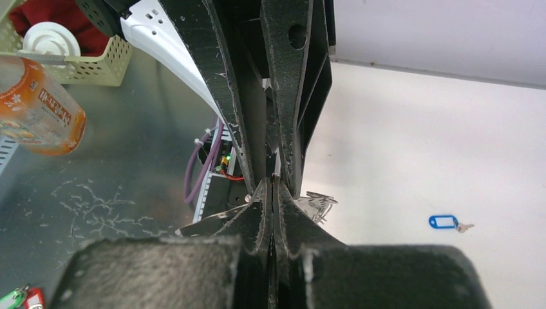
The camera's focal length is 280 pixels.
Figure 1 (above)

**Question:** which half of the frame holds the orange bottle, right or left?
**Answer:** left

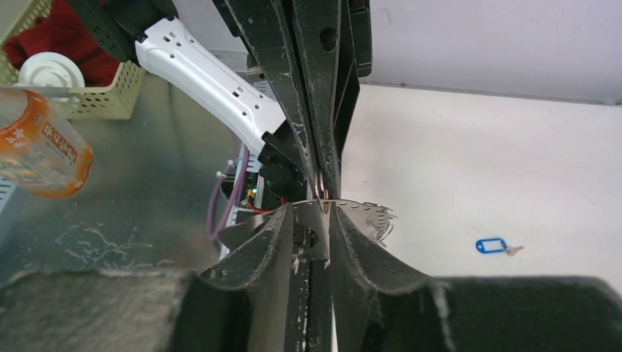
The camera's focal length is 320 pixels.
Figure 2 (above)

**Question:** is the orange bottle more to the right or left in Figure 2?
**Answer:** left

